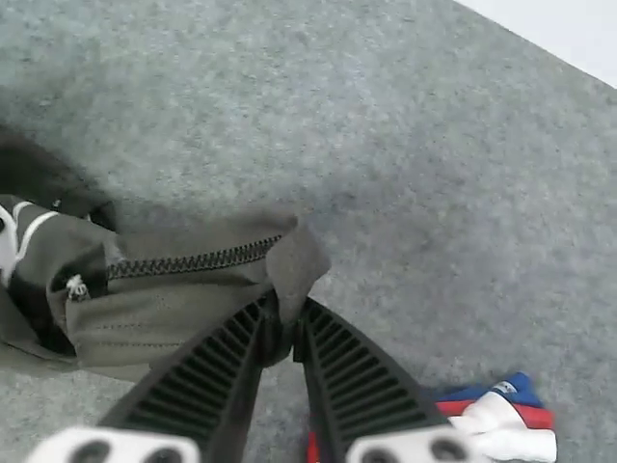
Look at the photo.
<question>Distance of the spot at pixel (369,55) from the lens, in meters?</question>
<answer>about 0.345 m</answer>
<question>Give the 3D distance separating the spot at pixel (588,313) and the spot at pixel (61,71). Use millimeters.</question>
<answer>about 447 mm</answer>
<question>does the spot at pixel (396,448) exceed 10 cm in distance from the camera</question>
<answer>no</answer>
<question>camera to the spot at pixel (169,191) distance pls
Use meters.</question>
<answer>about 0.293 m</answer>
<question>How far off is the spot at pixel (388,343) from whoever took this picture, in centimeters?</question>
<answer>about 32.4 cm</answer>
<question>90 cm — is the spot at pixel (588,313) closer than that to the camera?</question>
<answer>yes</answer>
